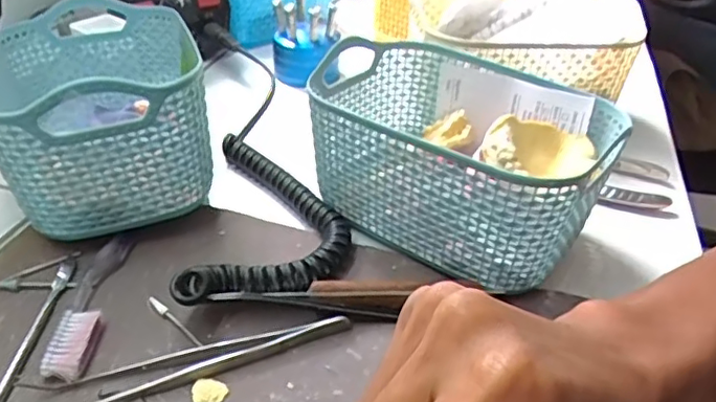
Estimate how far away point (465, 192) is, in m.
0.330
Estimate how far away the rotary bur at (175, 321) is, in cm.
30.8
